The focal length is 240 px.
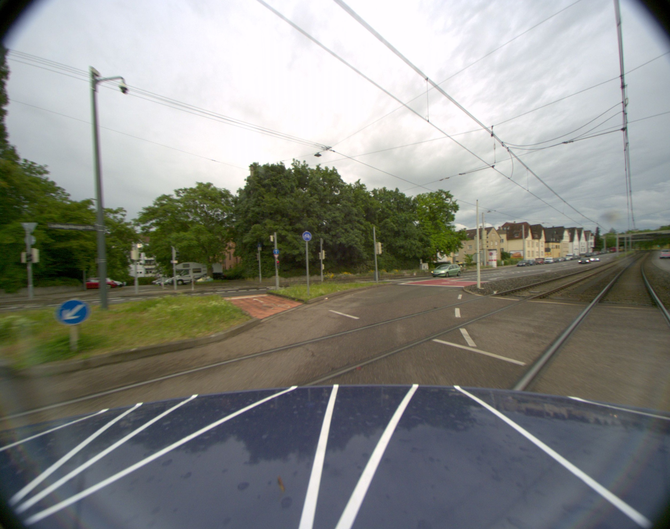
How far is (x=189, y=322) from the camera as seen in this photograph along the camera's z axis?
19.3 feet

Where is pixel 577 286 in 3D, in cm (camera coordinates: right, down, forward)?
(1420, 117, 1387)

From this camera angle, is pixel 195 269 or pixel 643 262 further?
pixel 643 262

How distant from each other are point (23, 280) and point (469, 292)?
26690 mm

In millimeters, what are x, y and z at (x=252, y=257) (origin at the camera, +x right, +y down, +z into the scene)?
(-8545, -975, 24013)

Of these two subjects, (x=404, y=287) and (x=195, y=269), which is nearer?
(x=404, y=287)

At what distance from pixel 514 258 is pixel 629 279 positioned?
5971 centimetres

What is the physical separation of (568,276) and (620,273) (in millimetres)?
6640

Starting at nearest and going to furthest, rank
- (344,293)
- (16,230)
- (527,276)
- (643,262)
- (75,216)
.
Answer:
(344,293)
(16,230)
(75,216)
(527,276)
(643,262)

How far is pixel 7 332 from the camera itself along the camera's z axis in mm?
4610

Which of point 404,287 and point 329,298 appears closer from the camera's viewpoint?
point 329,298

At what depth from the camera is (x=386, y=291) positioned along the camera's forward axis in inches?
500

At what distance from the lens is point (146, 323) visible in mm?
6240

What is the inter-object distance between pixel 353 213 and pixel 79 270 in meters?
25.8

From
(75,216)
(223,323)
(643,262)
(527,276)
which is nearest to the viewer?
(223,323)

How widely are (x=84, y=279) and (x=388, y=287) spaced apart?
28.2 metres

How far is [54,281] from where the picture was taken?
17.4m

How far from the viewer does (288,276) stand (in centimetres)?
2423

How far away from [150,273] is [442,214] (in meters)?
84.6

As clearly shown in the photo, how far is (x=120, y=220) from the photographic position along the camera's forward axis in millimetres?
35059

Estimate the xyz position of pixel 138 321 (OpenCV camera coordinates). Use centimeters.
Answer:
(-539, 149, 640)

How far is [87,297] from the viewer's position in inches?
601

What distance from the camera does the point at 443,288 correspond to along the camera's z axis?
13464 mm
